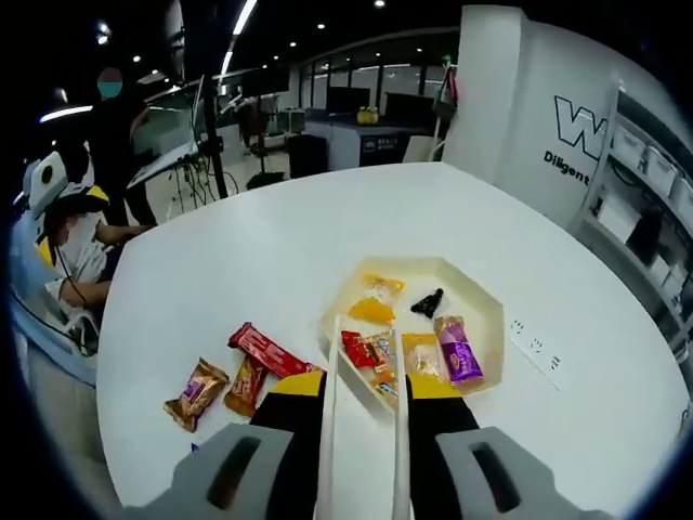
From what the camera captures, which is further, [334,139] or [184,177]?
[184,177]

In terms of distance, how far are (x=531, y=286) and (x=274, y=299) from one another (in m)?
0.427

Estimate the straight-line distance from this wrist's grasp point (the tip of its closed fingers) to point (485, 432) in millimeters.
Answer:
83

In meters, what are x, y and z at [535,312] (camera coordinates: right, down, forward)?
(0.285, 0.068, 0.286)

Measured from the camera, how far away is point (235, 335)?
204 mm

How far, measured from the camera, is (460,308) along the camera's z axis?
11.15 inches

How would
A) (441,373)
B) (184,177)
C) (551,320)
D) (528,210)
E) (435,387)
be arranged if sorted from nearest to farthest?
1. (435,387)
2. (441,373)
3. (551,320)
4. (528,210)
5. (184,177)

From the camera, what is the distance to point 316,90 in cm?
398.6

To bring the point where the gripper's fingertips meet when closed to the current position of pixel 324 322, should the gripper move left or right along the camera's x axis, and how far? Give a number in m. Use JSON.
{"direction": "left", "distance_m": 0.047}

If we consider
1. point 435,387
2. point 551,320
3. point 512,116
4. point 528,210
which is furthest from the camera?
point 512,116

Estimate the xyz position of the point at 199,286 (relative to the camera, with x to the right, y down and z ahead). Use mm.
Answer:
(-244, 24, 290)

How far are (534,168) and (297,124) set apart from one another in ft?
14.252

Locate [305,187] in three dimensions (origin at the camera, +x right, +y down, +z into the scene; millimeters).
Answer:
(-139, -216, 560)

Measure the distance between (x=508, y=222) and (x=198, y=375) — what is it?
70.2 cm

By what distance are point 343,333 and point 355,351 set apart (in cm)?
2.4

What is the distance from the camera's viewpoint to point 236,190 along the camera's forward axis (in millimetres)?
2411

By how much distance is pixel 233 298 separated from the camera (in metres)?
0.279

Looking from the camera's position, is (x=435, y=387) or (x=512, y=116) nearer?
(x=435, y=387)

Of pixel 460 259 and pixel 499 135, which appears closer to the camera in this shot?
pixel 460 259

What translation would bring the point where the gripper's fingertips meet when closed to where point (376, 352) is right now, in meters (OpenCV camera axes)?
(0.006, 0.028, 0.094)

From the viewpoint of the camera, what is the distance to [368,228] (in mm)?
426

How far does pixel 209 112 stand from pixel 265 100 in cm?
394.2

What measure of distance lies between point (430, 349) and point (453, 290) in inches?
4.54

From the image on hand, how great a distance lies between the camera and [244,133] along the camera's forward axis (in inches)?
130.33

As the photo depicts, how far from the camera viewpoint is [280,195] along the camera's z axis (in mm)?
523

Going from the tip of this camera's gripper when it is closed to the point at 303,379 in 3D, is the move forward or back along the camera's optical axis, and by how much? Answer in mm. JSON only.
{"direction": "back", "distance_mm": 37}

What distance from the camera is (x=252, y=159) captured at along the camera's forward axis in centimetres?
340.0
